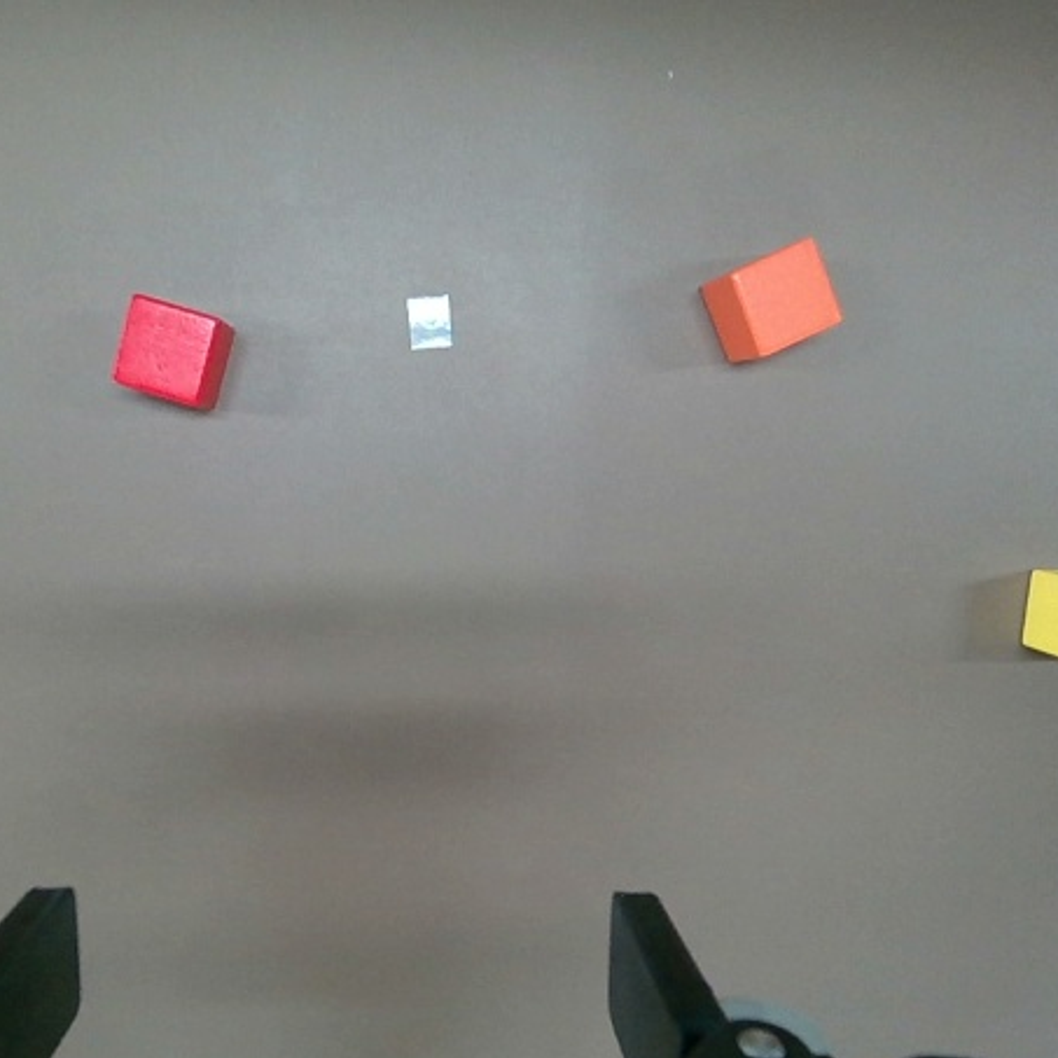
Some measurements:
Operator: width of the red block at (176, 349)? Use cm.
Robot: around 5.7 cm
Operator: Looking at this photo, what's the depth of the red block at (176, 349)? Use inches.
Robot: around 19.2 in
